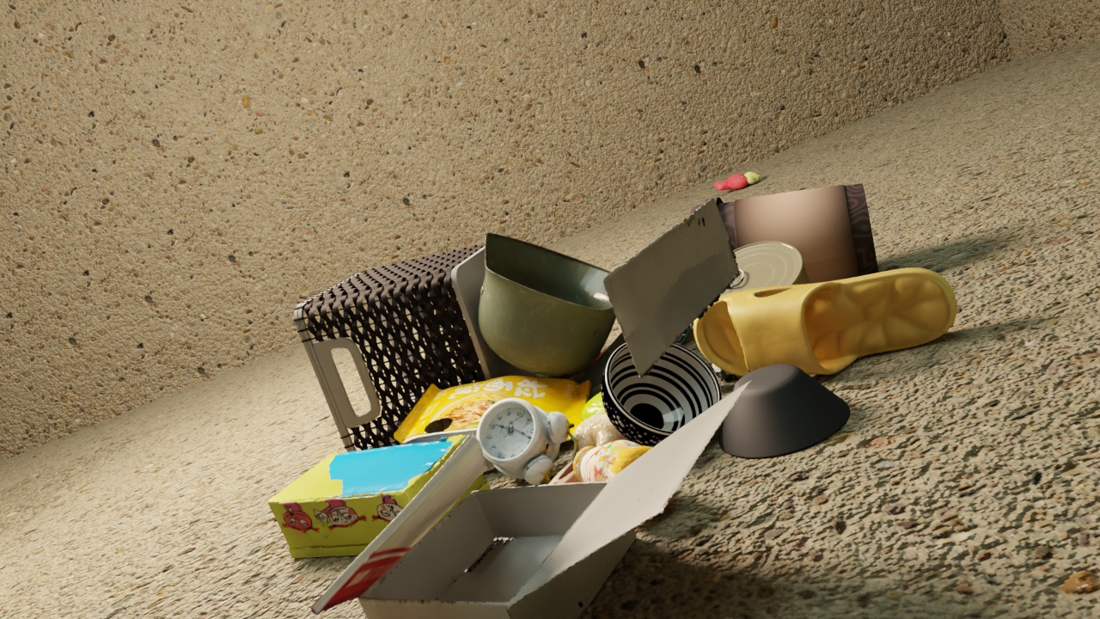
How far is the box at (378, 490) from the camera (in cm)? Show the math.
Opposite edges: (297, 558), (465, 435)
True size ≈ 23.0 cm
Apparent size = sqrt((465 - 297)^2 + (558 - 435)^2) = 208 px
Focal length ≈ 790 px
Depth = focal length * true size / apparent size = 790 * 23.0 / 208 = 87.4 cm
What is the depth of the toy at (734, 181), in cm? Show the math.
Opposite edges: (714, 187), (760, 176)
True size ≈ 14.4 cm
Apparent size = sqrt((760 - 714)^2 + (187 - 176)^2) = 47 px
Depth = focal length * true size / apparent size = 790 * 14.4 / 47 = 242.0 cm
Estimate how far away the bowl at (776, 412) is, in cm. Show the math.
Opposite edges: (726, 416), (849, 416)
True size ≈ 11.6 cm
Apparent size = 849 - 726 = 123 px
Depth = focal length * true size / apparent size = 790 * 11.6 / 123 = 74.5 cm
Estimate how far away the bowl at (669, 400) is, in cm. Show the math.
Opposite edges: (601, 392), (721, 392)
True size ≈ 12.3 cm
Apparent size = 721 - 601 = 120 px
Depth = focal length * true size / apparent size = 790 * 12.3 / 120 = 81.0 cm
